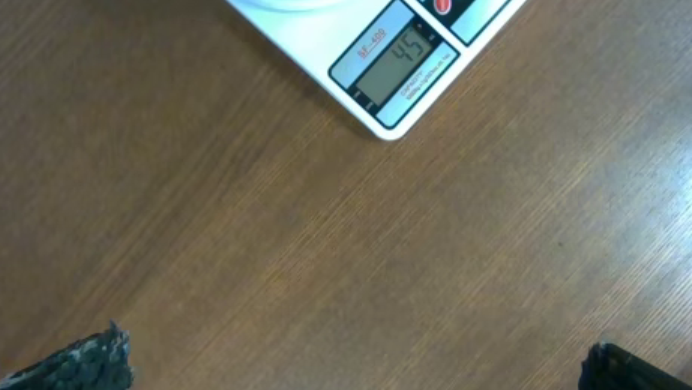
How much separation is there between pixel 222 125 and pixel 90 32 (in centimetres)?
11.7

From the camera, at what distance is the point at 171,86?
0.34 metres

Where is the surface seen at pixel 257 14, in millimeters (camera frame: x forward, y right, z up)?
(311, -56, 115)

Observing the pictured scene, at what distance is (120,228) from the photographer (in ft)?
1.10

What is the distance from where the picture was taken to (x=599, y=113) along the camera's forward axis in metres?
0.32

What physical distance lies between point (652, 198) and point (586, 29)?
12.0cm

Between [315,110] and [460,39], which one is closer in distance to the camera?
[460,39]

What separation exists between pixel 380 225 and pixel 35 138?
0.810 feet

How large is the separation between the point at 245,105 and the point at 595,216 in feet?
0.80

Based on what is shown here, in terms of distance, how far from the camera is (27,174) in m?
0.34

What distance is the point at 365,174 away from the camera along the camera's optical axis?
0.32 metres

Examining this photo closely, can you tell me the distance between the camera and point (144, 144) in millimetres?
337

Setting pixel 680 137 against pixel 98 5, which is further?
pixel 98 5

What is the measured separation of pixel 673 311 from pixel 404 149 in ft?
0.66

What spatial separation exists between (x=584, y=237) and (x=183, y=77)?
28.9cm

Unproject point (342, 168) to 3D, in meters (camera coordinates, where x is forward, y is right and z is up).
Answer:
(0.325, -0.002, 0.017)

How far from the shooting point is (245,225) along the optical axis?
328mm

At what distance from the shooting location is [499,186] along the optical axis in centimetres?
31.7

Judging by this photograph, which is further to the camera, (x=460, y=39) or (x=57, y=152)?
(x=57, y=152)

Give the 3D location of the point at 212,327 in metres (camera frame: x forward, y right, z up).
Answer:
(0.326, -0.088, -0.088)

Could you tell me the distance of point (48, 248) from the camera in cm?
33.8
